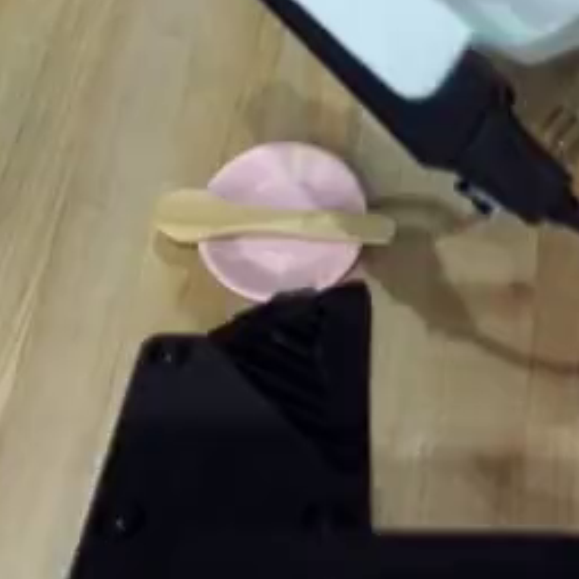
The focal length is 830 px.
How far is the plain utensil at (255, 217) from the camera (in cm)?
37.8
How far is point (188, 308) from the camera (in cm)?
38.2
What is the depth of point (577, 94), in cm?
40.9
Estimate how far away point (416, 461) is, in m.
0.353
